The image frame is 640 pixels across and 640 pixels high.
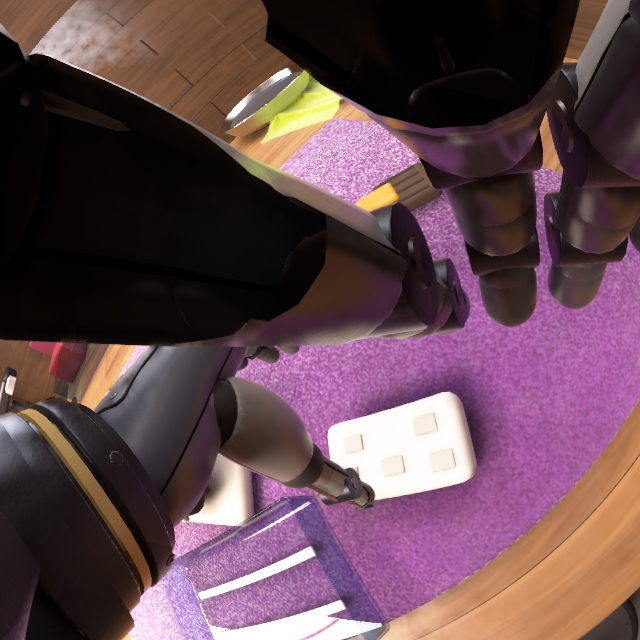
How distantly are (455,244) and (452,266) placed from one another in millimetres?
317

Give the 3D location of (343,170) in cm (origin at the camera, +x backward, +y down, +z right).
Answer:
(-52.2, -27.3, 4.3)

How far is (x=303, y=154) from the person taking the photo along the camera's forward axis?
2.093 ft

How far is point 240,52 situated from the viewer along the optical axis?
44.50 inches

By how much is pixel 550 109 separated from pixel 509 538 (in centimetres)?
29.7

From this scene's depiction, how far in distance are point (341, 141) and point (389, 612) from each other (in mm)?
756

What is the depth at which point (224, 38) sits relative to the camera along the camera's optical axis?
3.424ft

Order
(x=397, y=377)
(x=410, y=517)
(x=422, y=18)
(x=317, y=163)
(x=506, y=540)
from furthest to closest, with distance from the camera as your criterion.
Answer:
(x=317, y=163), (x=397, y=377), (x=410, y=517), (x=506, y=540), (x=422, y=18)

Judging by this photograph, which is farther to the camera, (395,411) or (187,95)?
(187,95)

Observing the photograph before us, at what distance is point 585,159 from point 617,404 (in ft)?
0.957

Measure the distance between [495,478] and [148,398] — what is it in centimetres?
27.2

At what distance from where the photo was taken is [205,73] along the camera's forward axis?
44.34 inches

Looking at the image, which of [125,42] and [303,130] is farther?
[125,42]

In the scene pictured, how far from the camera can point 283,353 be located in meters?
0.419

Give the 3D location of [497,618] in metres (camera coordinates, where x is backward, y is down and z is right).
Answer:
(-0.155, 0.273, 0.162)

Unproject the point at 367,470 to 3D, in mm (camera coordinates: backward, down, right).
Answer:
(-245, 130, 41)

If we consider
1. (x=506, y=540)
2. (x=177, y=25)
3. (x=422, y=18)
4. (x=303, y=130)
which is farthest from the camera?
(x=177, y=25)

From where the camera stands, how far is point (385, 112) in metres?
0.027

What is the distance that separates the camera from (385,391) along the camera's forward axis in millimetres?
315

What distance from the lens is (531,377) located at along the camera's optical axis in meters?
0.234

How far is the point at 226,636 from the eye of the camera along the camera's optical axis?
252mm

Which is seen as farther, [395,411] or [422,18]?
[395,411]

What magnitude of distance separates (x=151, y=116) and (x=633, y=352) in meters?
0.340
